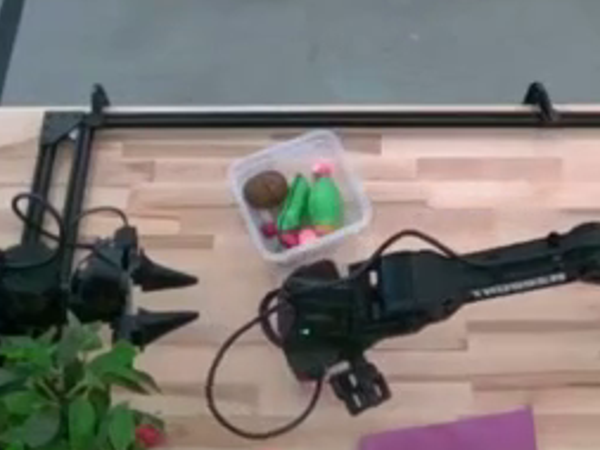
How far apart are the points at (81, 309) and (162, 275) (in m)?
0.104
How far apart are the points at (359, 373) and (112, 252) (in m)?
0.317
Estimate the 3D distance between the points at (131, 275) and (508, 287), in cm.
46.8
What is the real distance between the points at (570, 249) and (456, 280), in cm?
11.0
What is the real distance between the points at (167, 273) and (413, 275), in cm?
34.6
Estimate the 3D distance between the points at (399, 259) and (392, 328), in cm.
6.9
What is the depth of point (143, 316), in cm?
87.6
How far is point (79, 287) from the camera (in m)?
0.882
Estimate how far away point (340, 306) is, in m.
0.773
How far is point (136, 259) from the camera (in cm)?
93.6
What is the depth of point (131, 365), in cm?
85.7
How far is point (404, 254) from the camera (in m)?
0.756
